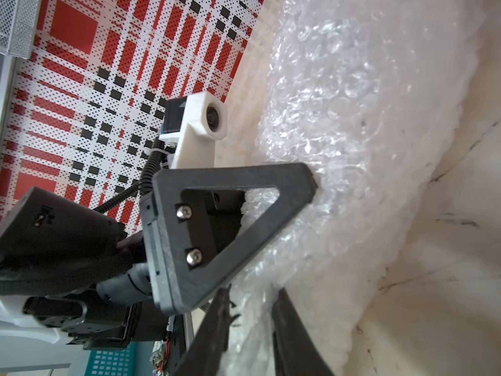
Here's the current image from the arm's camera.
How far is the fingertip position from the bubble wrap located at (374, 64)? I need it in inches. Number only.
4.3
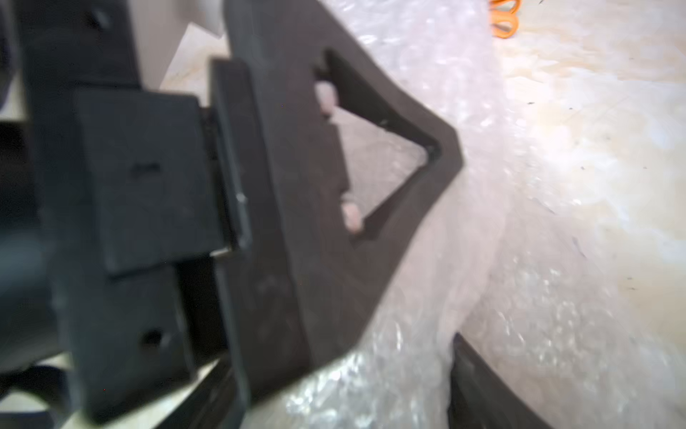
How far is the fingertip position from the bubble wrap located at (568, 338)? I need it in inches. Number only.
4.7
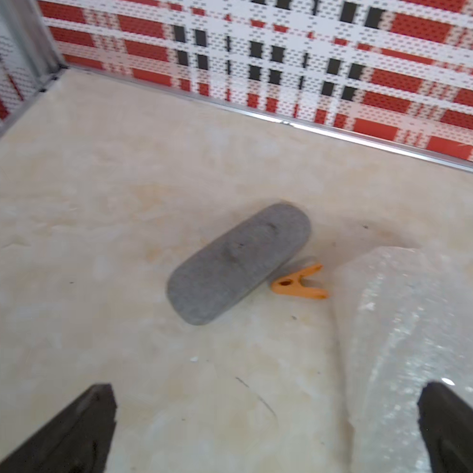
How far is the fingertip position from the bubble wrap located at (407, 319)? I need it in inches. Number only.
7.2
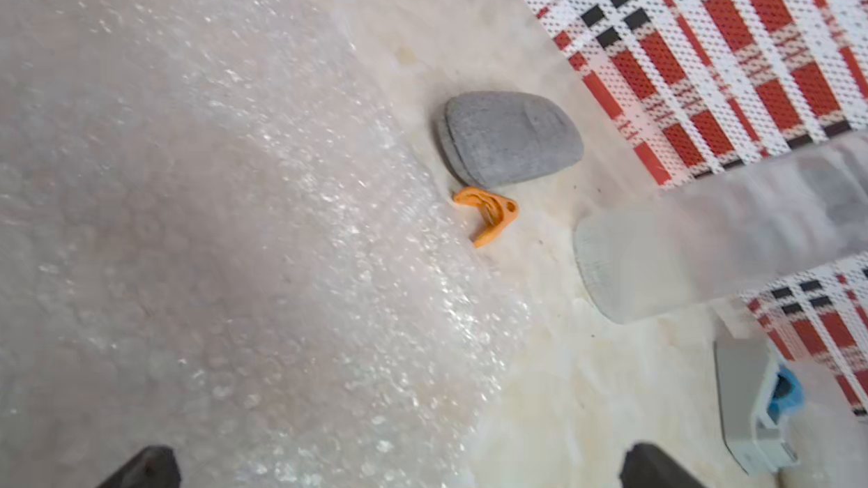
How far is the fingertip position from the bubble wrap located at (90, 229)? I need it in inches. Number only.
5.0
